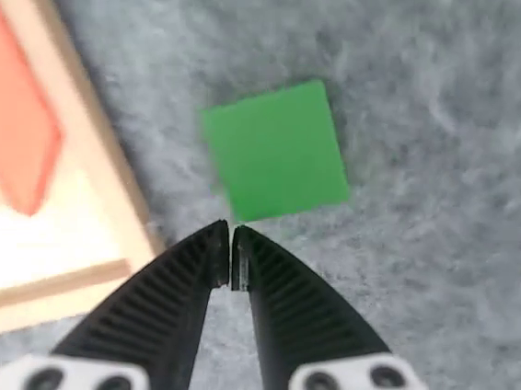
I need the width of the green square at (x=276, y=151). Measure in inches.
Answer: 1.4 in.
